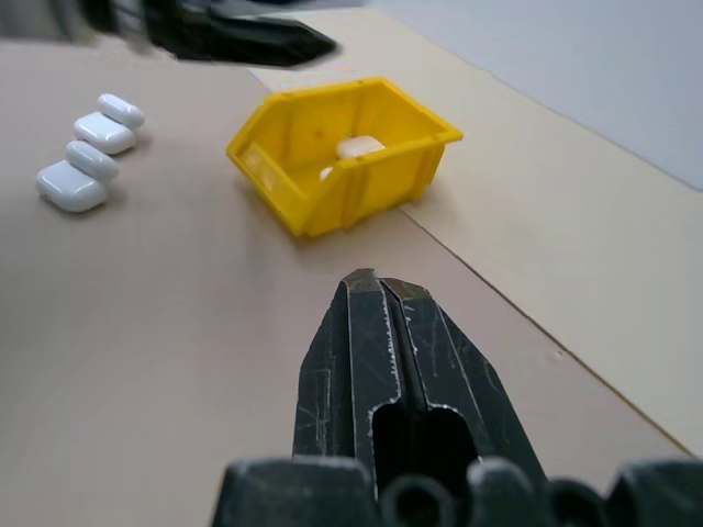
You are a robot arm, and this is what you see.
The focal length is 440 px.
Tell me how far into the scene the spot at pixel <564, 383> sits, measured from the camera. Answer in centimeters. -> Maybe 30.3 cm.
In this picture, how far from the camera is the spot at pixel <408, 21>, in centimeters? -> Estimated at 76.1 cm.
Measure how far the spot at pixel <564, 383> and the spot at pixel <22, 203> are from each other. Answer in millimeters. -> Estimated: 415 mm.
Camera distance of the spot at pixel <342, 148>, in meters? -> Roughly 0.428 m.
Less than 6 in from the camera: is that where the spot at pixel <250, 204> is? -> No
